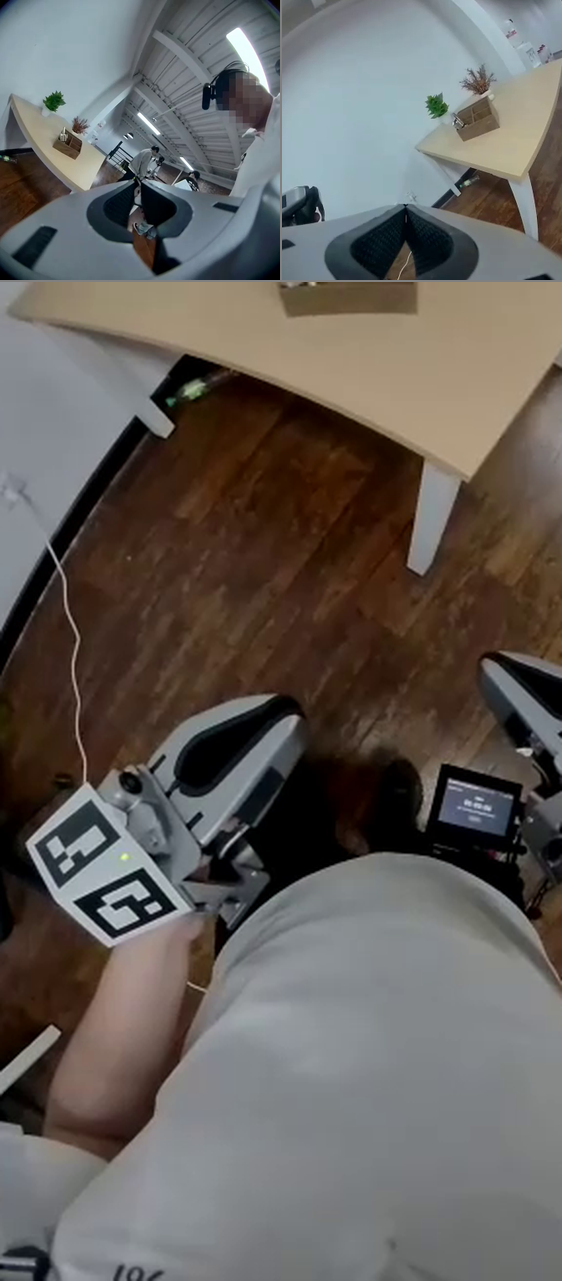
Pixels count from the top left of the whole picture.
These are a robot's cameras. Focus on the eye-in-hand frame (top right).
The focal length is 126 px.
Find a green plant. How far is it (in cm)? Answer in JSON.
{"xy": [435, 106], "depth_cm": 102.5}
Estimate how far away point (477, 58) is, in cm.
137.8
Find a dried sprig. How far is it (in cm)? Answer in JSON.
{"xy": [477, 81], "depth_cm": 73.9}
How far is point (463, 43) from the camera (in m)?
1.33
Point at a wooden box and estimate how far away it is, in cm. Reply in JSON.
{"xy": [478, 119], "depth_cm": 55.9}
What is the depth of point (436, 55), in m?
1.26
